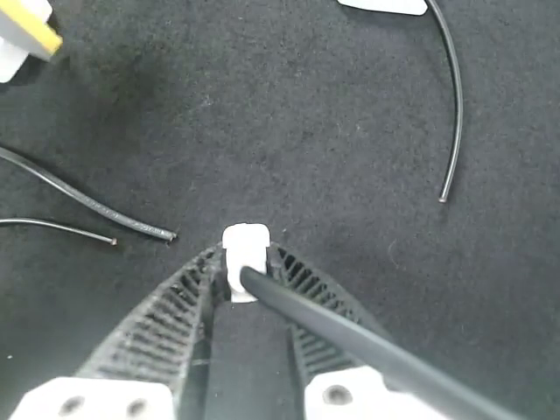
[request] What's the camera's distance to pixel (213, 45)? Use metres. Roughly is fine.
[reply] 0.21
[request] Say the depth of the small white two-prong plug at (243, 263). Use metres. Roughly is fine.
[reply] 0.12
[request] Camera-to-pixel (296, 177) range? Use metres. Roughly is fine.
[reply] 0.19
